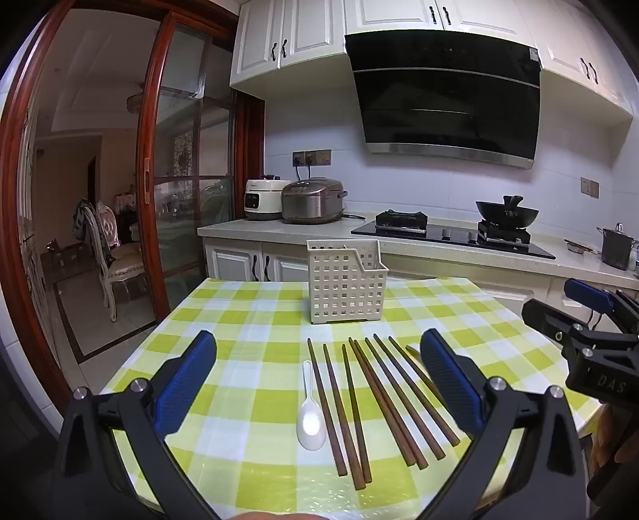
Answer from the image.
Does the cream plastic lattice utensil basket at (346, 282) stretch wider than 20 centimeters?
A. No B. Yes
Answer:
A.
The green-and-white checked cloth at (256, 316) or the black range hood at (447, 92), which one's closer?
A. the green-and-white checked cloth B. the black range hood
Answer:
A.
